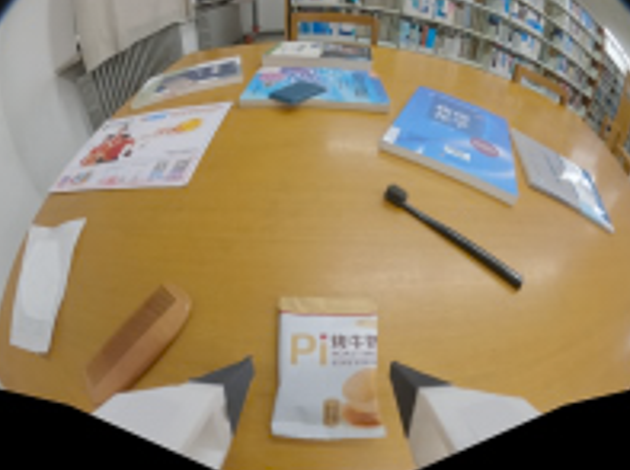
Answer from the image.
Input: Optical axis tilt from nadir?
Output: Roughly 38°.
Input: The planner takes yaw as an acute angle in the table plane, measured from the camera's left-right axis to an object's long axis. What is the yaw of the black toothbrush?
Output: Roughly 42°.
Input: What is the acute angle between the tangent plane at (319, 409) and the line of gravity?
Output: Roughly 83°.
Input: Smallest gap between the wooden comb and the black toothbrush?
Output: Roughly 21 centimeters.
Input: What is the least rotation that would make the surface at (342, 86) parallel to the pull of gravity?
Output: Roughly 90°.
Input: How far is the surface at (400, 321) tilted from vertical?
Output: Roughly 90°.
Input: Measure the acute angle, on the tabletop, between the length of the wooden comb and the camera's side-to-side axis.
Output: Roughly 52°.
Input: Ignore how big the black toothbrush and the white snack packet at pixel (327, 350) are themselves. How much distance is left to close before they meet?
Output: Roughly 11 centimeters.
